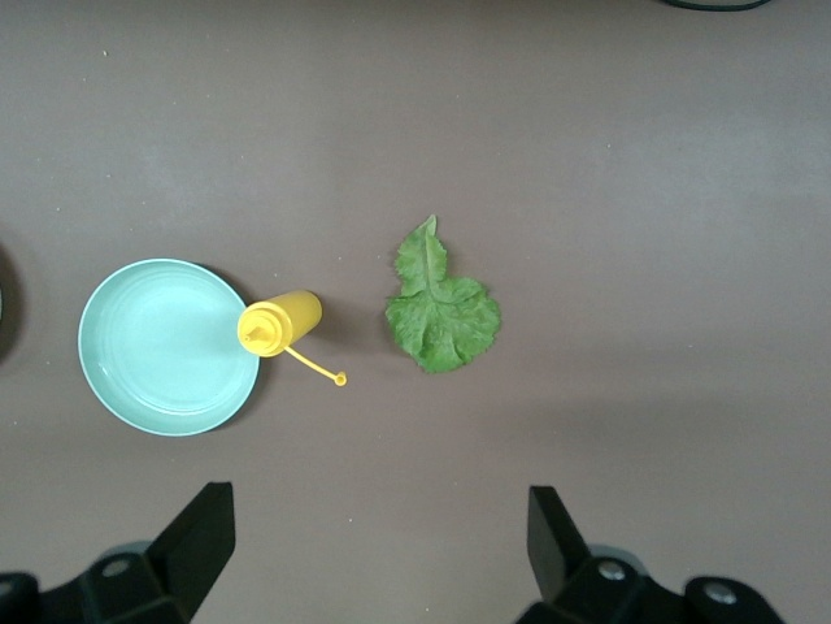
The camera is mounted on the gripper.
the yellow squeeze bottle approach depth from the fingertips = 25.5 centimeters.
finger alignment to the green lettuce leaf = 4.2 centimeters to the right, then 1.0 centimeters up.
the yellow squeeze bottle left-right relation to gripper = Left.
camera range to the green lettuce leaf = 55.7 centimeters.
